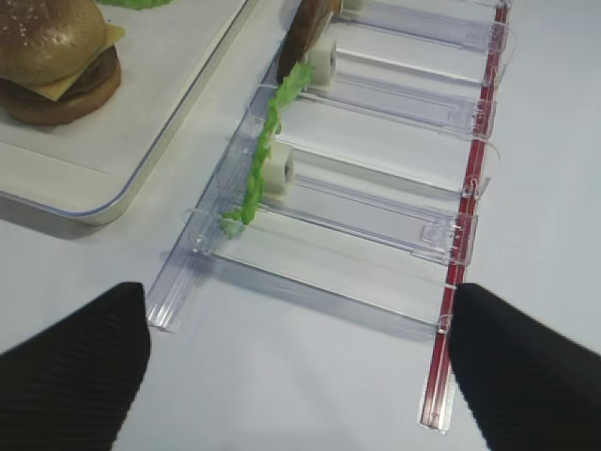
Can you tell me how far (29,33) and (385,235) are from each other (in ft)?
0.914

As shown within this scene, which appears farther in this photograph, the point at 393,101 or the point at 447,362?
the point at 393,101

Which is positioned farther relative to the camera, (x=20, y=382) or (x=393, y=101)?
(x=393, y=101)

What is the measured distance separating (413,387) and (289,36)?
23.9cm

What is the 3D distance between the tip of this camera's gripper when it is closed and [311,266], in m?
0.182

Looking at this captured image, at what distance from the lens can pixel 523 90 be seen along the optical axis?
391 millimetres

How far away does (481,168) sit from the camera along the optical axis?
0.347 m

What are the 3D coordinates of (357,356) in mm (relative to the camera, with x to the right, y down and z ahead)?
(32, 86, 273)

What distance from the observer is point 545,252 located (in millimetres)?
311

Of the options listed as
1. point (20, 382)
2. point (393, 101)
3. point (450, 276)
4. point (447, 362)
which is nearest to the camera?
point (20, 382)

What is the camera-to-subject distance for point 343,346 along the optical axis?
27.6 centimetres

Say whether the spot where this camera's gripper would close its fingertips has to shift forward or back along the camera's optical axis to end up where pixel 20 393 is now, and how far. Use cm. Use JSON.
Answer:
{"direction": "back", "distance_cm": 5.4}

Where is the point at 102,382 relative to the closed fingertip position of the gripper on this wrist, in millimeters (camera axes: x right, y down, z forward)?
(-41, 10, -26)

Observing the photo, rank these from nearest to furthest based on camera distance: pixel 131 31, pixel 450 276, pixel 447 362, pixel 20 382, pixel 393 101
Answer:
pixel 20 382, pixel 447 362, pixel 450 276, pixel 393 101, pixel 131 31

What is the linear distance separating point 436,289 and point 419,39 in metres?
0.246

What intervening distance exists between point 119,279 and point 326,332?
13.7 cm

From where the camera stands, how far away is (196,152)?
35.3 cm

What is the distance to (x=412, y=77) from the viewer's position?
39.9cm

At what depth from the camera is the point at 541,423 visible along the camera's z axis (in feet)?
0.261

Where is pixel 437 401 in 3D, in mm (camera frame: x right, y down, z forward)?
(76, 107, 260)

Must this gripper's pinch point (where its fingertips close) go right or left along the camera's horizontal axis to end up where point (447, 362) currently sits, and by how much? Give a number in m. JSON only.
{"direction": "right", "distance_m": 0.086}

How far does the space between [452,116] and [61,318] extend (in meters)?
0.319

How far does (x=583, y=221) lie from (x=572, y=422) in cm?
29.8

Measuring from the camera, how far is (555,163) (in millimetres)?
351

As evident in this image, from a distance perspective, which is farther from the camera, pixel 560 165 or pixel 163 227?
pixel 560 165

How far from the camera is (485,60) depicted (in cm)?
41.0

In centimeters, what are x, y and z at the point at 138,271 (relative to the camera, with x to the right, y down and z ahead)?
(-10.7, 3.9, 30.0)
